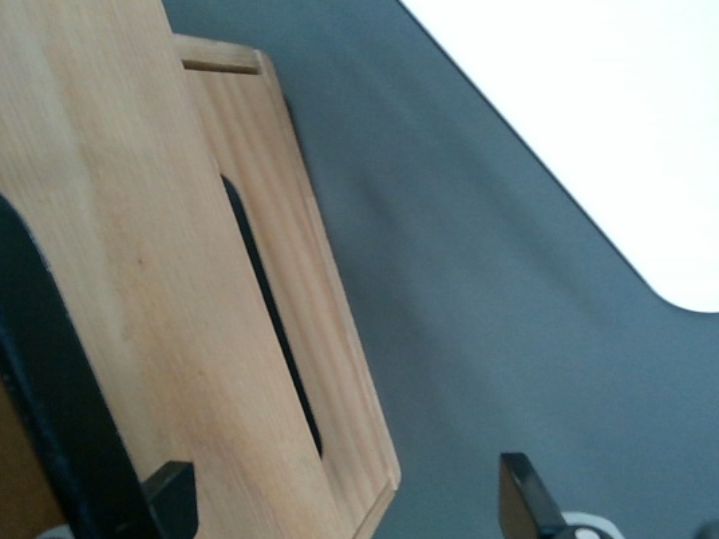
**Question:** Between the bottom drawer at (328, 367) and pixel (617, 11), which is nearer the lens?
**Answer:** Between pixel (617, 11) and the bottom drawer at (328, 367), the one closer to the camera is pixel (617, 11).

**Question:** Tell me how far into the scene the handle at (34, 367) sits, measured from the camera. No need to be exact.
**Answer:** In camera coordinates, the handle at (34, 367) has a depth of 8 cm.

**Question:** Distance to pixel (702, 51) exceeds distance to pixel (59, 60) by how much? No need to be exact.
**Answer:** The difference in camera distance, pixel (702, 51) minus pixel (59, 60), is 10 cm.

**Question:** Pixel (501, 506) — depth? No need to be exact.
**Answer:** In camera coordinates, pixel (501, 506) has a depth of 13 cm.

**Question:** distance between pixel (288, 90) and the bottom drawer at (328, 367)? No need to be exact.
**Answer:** Pixel (288, 90) and the bottom drawer at (328, 367) sit about 19 cm from each other.

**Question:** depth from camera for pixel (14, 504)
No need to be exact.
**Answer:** The scene depth at pixel (14, 504) is 12 cm.

